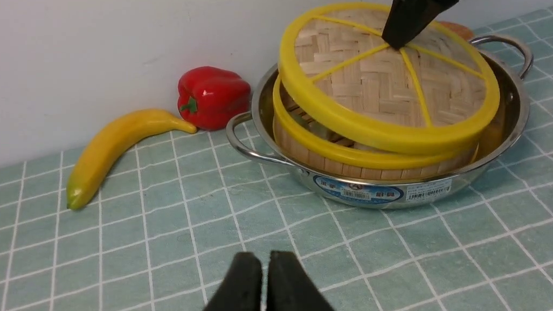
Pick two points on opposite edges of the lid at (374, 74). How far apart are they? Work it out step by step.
Physical span ≈ 21.1 cm
Edge pixels: (280, 44), (495, 114)
Apparent span = sqrt((495 - 280)^2 + (114 - 44)^2) = 226 px
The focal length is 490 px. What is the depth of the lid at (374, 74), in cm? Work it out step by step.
Depth = focal length * physical span / apparent span = 490 * 21.1 / 226 = 45.7 cm
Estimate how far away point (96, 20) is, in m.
0.556
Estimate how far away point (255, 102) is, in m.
0.539
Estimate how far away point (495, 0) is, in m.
0.693
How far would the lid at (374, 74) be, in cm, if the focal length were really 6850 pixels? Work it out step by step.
Depth = focal length * physical span / apparent span = 6850 * 21.1 / 226 = 639.5 cm
